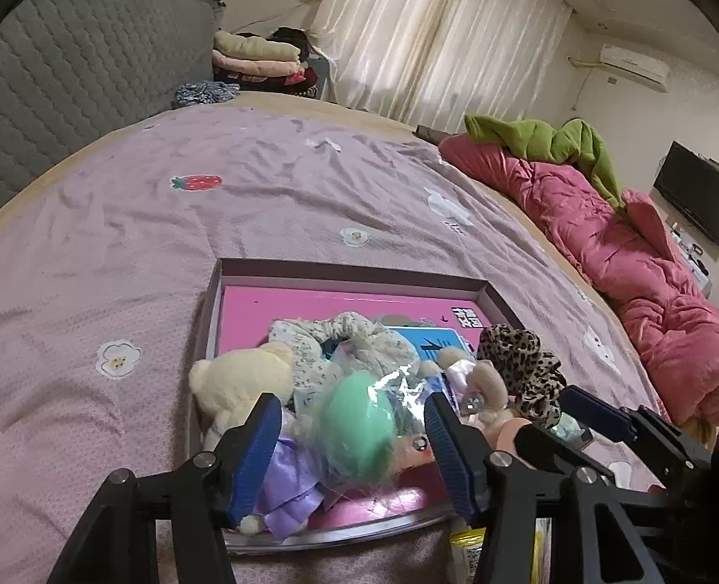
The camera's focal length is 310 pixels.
The camera sees the shallow box at (353,272) at a depth of thirty centimetres.
Between the floral scrunchie at (348,340) and the green cloth at (549,141), the one that lies farther from the camera is the green cloth.
The image puts the leopard scrunchie at (524,365) at a depth of twenty-one centimetres.
From the look of it, the cream plush bear at (243,380) is fifteen centimetres from the camera.
From the leopard scrunchie at (524,365) to the cream plush bear at (243,380) it is twenty centimetres.
The camera sees the pink duvet at (610,259) at a depth of sixty-two centimetres.
The distance of the pink duvet at (610,259) from the floral scrunchie at (348,340) is about eighty centimetres.
From the viewpoint of this photo, the spot at pixel (170,484) is six centimetres away.
